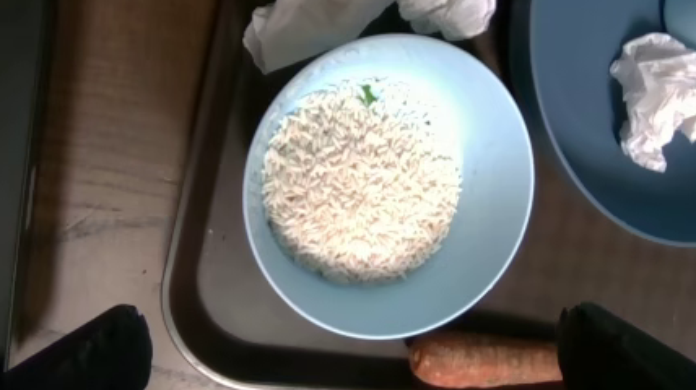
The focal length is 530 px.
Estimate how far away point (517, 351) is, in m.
0.261
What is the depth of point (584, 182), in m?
0.257
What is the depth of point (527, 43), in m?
0.215
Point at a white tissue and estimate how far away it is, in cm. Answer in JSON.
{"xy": [691, 95], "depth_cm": 25.2}
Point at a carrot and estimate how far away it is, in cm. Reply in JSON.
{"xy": [461, 361], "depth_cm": 24.7}
